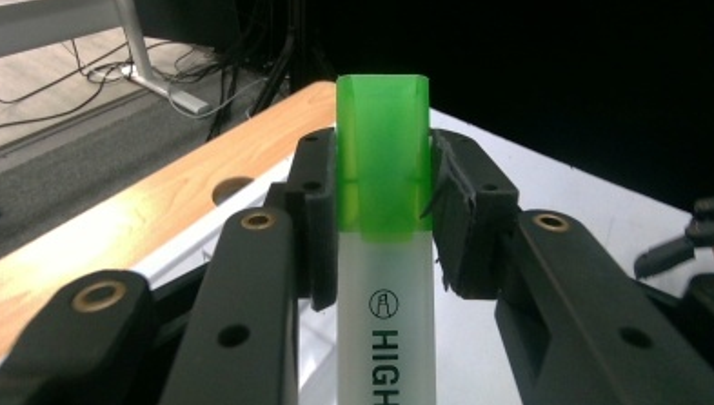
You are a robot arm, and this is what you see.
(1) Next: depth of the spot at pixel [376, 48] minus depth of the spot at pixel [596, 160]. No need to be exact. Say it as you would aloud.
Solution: twenty-three centimetres
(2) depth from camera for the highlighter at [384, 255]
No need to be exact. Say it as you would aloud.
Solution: nine centimetres
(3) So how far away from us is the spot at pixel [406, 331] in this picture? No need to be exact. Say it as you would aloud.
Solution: nine centimetres
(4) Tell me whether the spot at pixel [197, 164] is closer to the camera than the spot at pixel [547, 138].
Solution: yes
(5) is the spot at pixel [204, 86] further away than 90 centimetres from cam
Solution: yes
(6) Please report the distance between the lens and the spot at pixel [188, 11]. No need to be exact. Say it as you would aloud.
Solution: one hundred sixty-eight centimetres
